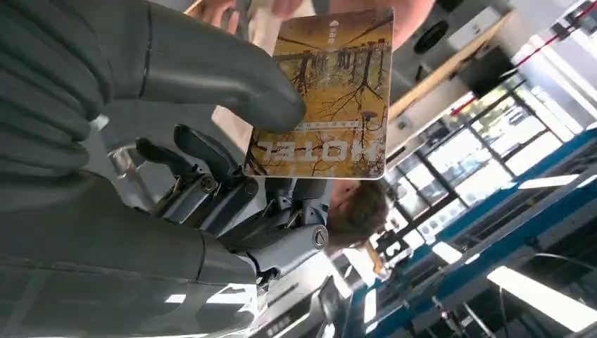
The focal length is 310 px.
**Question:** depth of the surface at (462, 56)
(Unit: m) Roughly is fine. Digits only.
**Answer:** 2.48

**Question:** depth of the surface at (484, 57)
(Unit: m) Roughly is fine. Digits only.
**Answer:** 2.60

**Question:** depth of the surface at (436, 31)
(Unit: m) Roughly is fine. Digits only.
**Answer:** 2.44

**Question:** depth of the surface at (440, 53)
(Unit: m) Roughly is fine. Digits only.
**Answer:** 2.51

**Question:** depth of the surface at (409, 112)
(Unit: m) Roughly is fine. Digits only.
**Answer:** 2.77

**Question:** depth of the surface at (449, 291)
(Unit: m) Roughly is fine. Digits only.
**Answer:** 3.60

